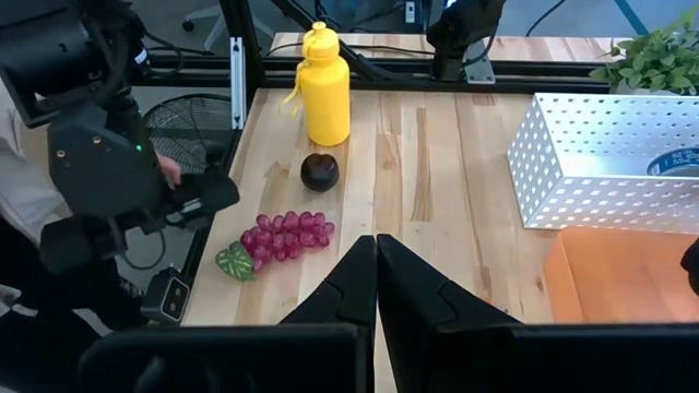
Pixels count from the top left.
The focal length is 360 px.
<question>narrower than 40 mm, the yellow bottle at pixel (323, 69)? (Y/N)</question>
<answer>N</answer>
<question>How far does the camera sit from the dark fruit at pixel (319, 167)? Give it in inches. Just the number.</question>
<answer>20.1</answer>
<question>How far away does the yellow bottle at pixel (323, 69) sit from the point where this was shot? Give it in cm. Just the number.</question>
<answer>48.4</answer>
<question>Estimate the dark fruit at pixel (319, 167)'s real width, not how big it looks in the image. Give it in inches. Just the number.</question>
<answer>2.2</answer>
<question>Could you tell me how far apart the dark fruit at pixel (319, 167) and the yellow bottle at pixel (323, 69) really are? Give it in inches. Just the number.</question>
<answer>5.3</answer>
